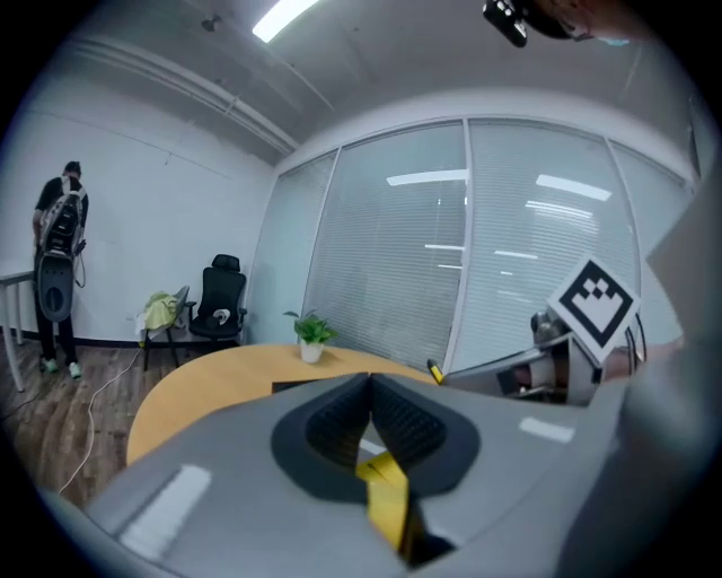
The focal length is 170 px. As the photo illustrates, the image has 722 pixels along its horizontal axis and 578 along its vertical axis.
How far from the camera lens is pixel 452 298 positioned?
799 mm

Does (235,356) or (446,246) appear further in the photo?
(446,246)

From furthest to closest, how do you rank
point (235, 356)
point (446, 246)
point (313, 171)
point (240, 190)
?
1. point (240, 190)
2. point (313, 171)
3. point (446, 246)
4. point (235, 356)

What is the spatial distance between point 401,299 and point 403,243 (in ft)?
1.082

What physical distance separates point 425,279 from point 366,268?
14.95 inches

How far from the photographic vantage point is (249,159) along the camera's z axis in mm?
1683

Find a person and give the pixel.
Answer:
(44, 216)

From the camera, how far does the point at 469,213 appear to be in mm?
786

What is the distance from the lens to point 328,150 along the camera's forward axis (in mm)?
1420

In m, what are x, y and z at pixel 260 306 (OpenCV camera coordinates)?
(-1.140, 0.199, 1.682)

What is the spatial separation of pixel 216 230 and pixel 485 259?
8.324 ft

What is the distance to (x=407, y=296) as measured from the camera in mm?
918

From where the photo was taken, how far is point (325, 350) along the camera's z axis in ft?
2.777

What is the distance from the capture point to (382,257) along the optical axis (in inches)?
40.15

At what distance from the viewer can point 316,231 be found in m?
1.329

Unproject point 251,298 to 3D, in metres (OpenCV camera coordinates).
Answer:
(-1.353, 0.123, 1.808)

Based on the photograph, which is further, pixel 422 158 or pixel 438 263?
pixel 422 158

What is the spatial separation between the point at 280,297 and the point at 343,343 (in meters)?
0.814
